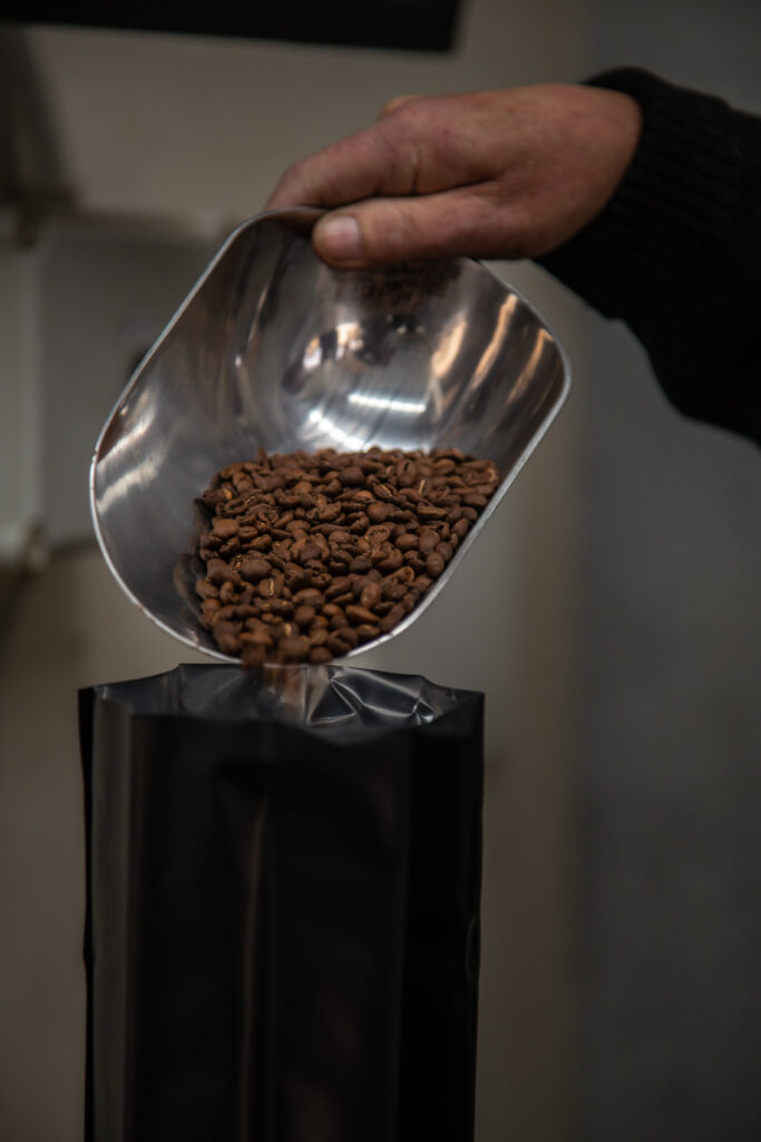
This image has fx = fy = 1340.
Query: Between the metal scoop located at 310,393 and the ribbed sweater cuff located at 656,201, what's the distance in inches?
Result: The distance separating the metal scoop located at 310,393 and the ribbed sweater cuff located at 656,201 is roughly 5.2 in.
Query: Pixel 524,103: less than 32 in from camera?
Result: yes
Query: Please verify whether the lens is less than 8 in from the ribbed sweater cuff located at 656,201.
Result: no
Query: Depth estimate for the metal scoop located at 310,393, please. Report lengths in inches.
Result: Seen from the camera, the metal scoop located at 310,393 lies at a depth of 17.1 in.
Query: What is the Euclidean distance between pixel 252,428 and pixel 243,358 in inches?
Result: In the real scene, pixel 252,428 and pixel 243,358 are separated by 0.9 in, point to point.
